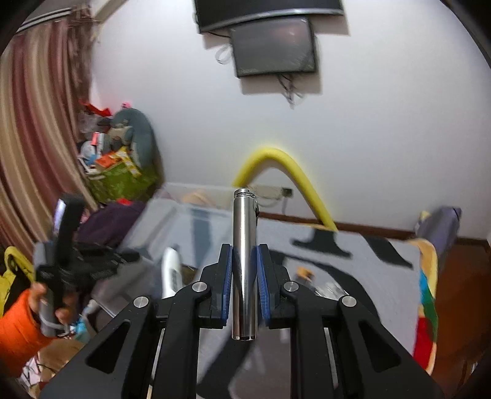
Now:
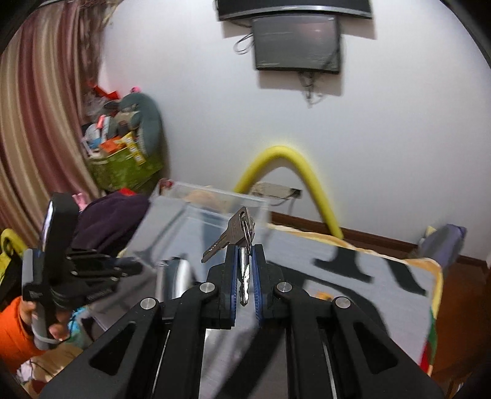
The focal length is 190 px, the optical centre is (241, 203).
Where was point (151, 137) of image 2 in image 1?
[145, 150]
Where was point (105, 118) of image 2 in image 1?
[99, 135]
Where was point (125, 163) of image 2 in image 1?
[121, 177]
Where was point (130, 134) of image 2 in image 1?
[124, 149]
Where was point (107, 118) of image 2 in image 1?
[101, 135]
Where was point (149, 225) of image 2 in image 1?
[146, 224]
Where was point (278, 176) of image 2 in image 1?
[269, 177]
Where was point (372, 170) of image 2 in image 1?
[359, 162]
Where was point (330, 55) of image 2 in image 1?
[306, 56]
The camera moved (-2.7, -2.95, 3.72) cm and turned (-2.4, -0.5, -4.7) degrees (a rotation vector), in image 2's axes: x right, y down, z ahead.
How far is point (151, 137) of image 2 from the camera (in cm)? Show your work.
Same point in image 1: (145, 150)
Lens distortion: too large to triangulate
Estimated depth ~ 114.4 cm
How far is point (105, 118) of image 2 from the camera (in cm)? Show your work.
Same point in image 1: (99, 135)
Lens distortion: too large to triangulate
Estimated depth ~ 110.4 cm
